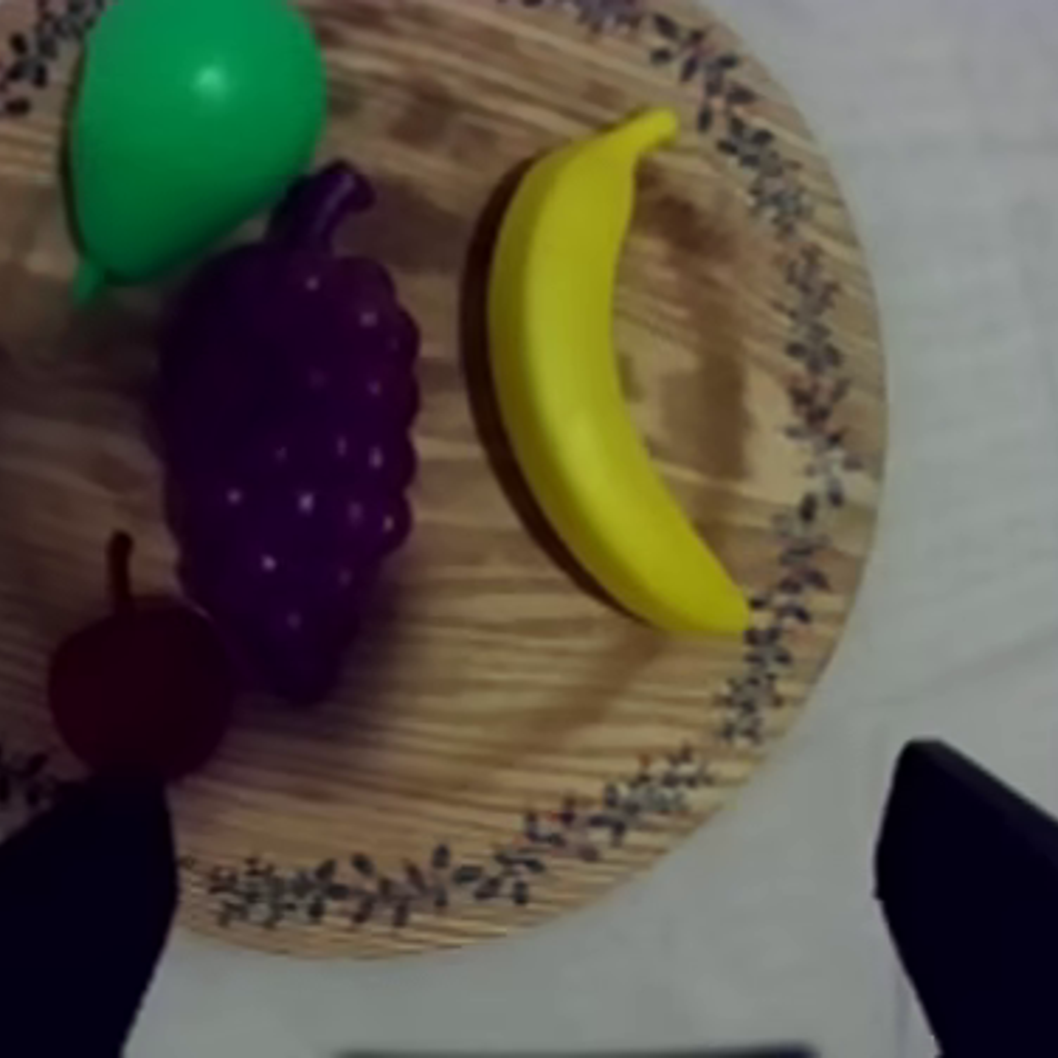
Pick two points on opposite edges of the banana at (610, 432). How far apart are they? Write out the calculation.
Real size ≈ 13.3 cm
Endpoints: (569, 144), (637, 614)
Size in the image = √((637 − 569)² + (614 − 144)²) = 475 px
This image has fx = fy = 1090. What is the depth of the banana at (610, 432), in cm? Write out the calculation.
Distance = focal length × real size / size in the image = 1090 × 13.3 / 475 = 30.5 cm
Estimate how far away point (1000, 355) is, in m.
0.356
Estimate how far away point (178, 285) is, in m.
0.293
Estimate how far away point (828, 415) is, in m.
0.330
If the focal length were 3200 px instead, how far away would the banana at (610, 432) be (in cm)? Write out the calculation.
Distance = focal length × real size / size in the image = 3200 × 13.3 / 475 = 89.6 cm
